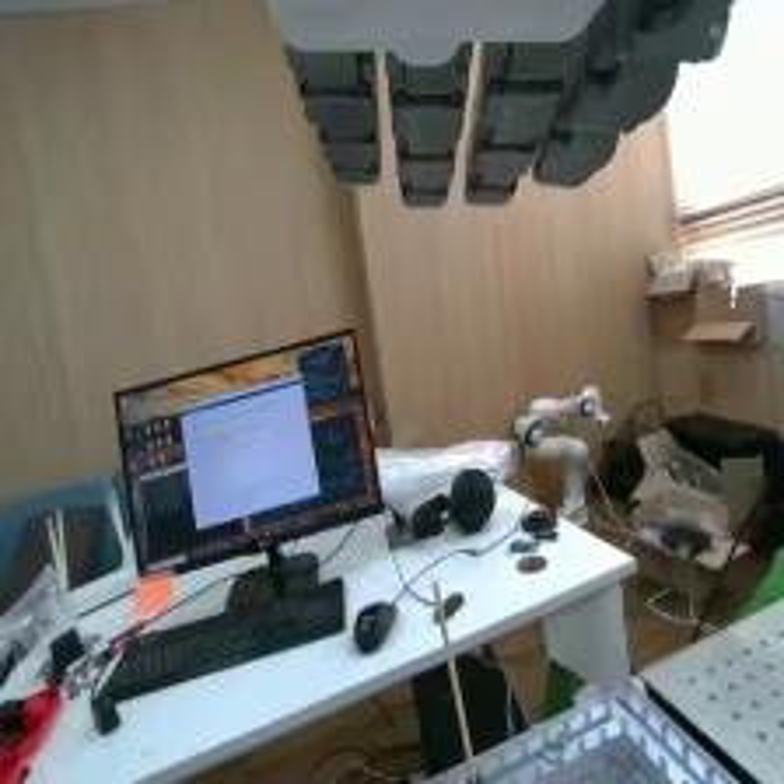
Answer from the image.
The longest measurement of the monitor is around 21 inches.
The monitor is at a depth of 42 inches.
